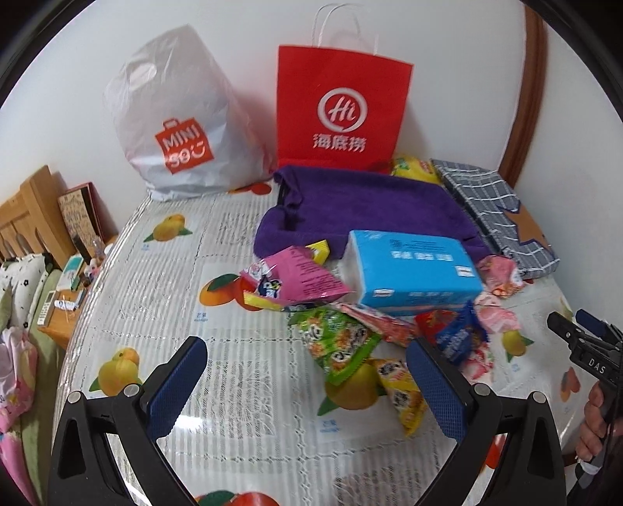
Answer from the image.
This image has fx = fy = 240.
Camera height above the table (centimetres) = 21.7
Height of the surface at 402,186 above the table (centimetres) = 2.1
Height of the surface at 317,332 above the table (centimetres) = 4.2
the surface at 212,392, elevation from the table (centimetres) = 0.0
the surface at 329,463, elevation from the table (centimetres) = 0.0
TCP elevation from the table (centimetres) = 9.7
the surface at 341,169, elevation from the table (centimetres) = 3.6
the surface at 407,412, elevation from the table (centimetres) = 2.6
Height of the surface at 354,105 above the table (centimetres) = 16.3
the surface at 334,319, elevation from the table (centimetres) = 5.1
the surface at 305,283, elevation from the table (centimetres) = 5.0
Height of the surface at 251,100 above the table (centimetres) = 15.1
